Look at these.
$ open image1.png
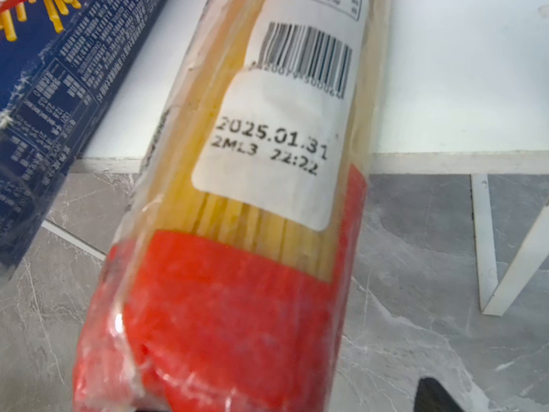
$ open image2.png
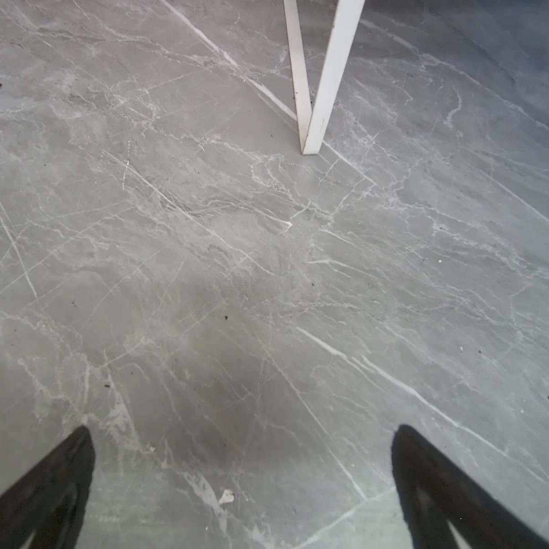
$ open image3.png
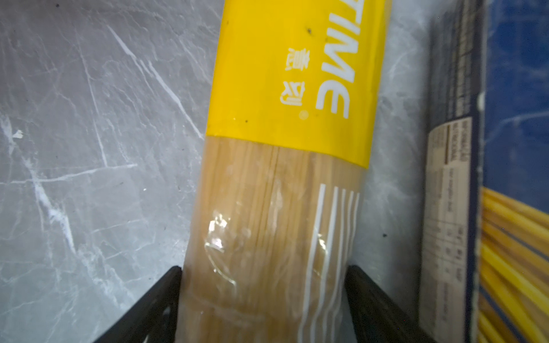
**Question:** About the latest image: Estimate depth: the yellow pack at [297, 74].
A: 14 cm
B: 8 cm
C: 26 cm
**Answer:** B

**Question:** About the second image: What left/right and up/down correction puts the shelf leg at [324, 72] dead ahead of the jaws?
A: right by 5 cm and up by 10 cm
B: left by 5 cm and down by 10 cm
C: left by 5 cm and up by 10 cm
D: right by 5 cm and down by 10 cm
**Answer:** A

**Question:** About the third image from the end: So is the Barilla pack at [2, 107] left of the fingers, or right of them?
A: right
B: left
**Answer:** B

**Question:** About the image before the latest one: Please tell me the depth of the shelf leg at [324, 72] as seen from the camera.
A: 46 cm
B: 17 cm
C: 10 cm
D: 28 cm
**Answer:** B

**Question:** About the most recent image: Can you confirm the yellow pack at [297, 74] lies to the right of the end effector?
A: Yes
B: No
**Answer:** A

